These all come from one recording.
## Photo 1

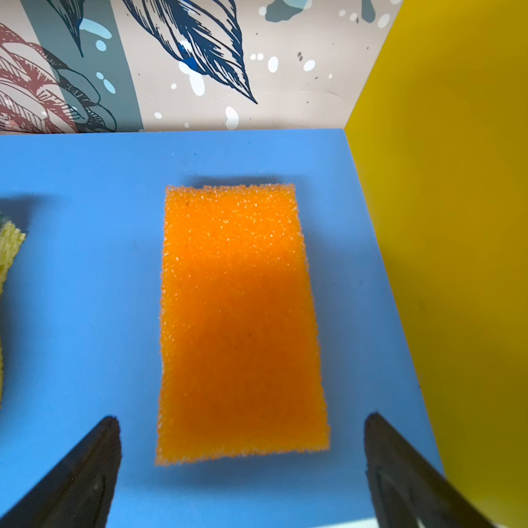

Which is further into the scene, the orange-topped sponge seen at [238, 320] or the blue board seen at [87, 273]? The blue board
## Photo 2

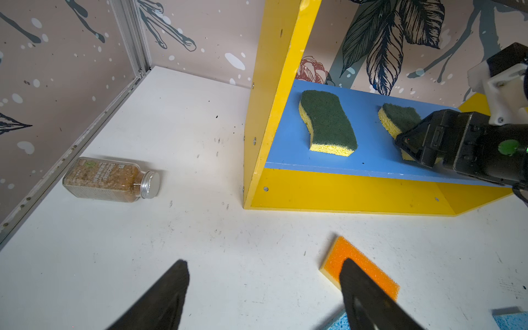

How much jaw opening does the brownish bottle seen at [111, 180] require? 6.1 cm
